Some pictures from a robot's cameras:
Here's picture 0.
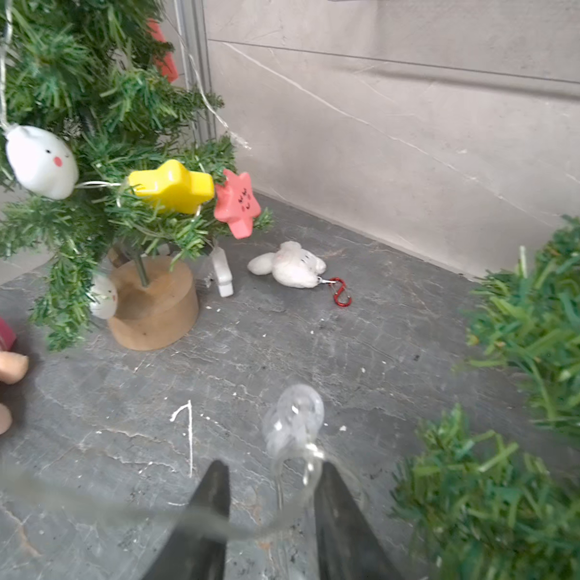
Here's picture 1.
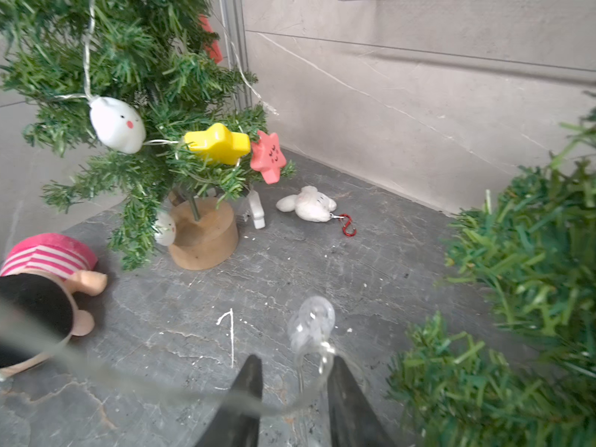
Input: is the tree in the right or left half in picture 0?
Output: left
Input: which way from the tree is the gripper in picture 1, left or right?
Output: right
